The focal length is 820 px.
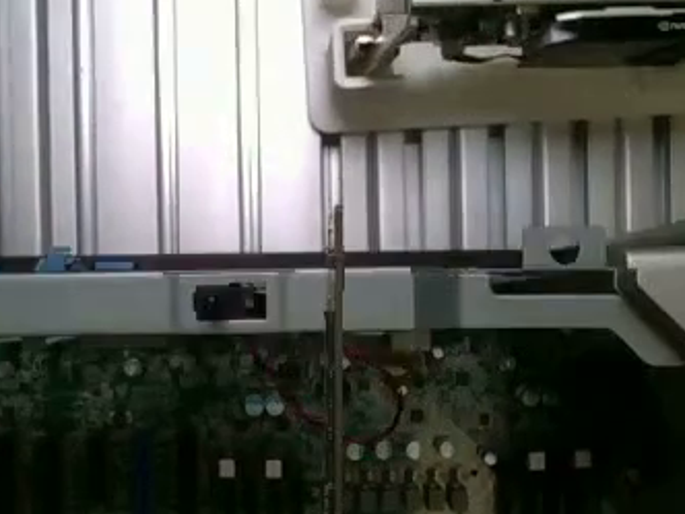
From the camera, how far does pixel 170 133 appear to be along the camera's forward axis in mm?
390

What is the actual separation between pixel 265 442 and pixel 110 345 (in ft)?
0.275

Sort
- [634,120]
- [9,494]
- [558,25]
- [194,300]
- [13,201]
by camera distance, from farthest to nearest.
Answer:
[634,120], [13,201], [9,494], [558,25], [194,300]

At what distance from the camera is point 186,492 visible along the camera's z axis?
14.19 inches

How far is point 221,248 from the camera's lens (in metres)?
0.389

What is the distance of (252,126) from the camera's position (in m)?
0.394

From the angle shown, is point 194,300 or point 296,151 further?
point 296,151

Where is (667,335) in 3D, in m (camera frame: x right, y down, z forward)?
(0.094, 0.023, 0.241)

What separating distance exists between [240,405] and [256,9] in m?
0.190

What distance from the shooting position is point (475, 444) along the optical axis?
0.374 meters

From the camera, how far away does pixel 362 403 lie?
372 mm

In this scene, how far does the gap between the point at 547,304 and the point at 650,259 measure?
31 millimetres

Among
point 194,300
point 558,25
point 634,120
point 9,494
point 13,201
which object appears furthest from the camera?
point 634,120

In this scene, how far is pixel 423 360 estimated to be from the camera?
37.6 centimetres

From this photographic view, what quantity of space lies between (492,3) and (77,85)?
0.196 meters

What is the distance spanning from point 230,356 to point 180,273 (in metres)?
0.156

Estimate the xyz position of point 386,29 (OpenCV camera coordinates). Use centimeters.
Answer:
(1.6, -8.7, 32.2)

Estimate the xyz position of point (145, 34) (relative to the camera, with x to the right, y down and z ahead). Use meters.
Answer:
(-0.095, -0.107, 0.393)

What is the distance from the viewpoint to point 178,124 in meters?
0.391

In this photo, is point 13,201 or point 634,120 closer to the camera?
point 13,201

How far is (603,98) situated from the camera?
1.326 ft

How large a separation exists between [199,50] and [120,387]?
0.165 meters

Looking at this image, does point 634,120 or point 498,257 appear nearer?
point 498,257
